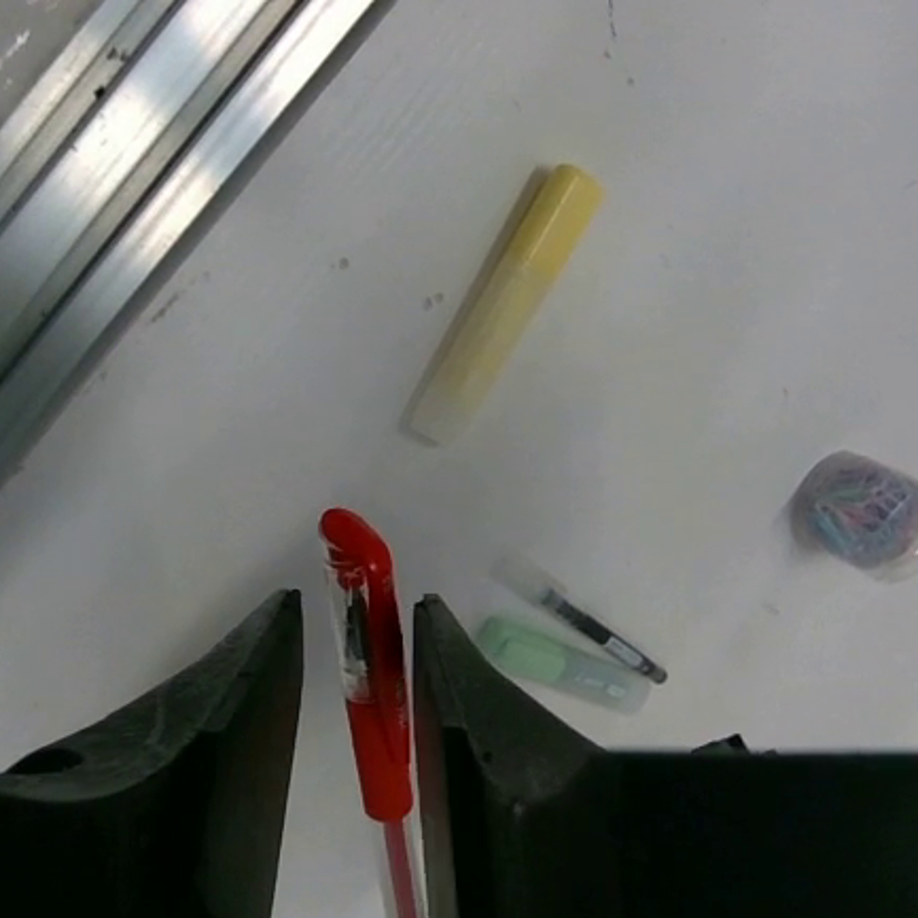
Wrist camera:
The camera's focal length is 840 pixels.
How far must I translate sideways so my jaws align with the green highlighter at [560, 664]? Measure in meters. right by 0.090
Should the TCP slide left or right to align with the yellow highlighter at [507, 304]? right
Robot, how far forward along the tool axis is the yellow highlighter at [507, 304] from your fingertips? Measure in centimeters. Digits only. 19.0
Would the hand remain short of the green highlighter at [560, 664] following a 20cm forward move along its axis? no
